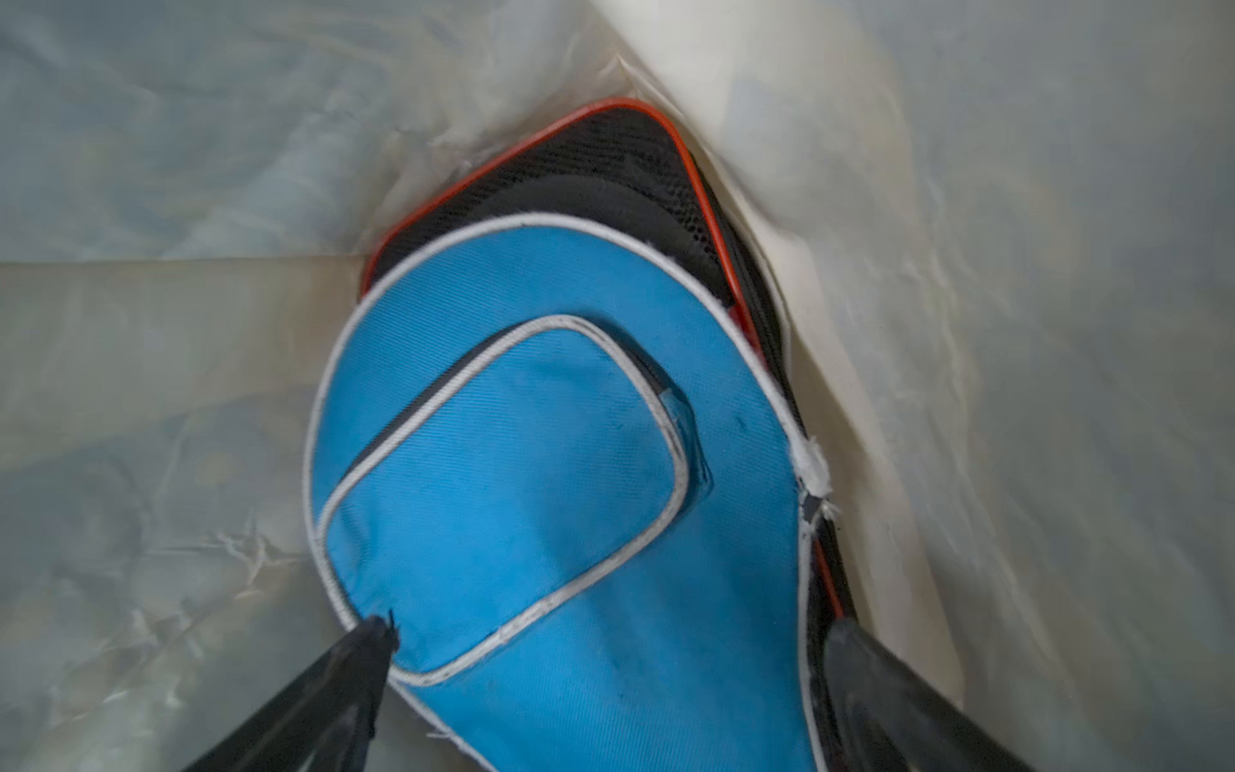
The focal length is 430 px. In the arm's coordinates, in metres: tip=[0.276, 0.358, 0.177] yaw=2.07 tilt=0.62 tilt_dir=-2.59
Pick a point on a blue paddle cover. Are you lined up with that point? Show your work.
Blue paddle cover: at (568, 467)
Going straight down, the gripper lands at: (611, 576)
Offset right in the picture ≈ -0.015 m
Offset up in the picture ≈ 0.033 m
Picture right, in the arm's axes = (cos(yaw), sin(yaw)) = (cos(2.07), sin(2.07)) = (-0.479, 0.878)
Picture up, in the arm's axes = (-sin(yaw), cos(yaw)) = (-0.878, -0.479)
Move = offset right × picture right + offset up × picture up = -0.015 × (-0.479, 0.878) + 0.033 × (-0.878, -0.479) = (-0.022, -0.029) m
New position = tip + move = (0.276, 0.358) + (-0.022, -0.029) = (0.254, 0.329) m
Length of the move = √((-0.022)² + (-0.029)²) = 0.036 m
Lined up (within 0.02 m)? 0.036 ≥ 0.02, so no
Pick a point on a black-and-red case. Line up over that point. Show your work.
Black-and-red case: at (602, 167)
Going straight down, the gripper lands at: (611, 576)
Offset right in the picture ≈ -0.003 m
Offset up in the picture ≈ 0.129 m
Picture right, in the arm's axes = (cos(yaw), sin(yaw)) = (cos(2.07), sin(2.07)) = (-0.479, 0.878)
Picture up, in the arm's axes = (-sin(yaw), cos(yaw)) = (-0.878, -0.479)
Move = offset right × picture right + offset up × picture up = -0.003 × (-0.479, 0.878) + 0.129 × (-0.878, -0.479) = (-0.112, -0.064) m
New position = tip + move = (0.276, 0.358) + (-0.112, -0.064) = (0.164, 0.294) m
Length of the move = √((-0.112)² + (-0.064)²) = 0.129 m
Lined up already (within 0.02 m)? 0.129 ≥ 0.02, so no
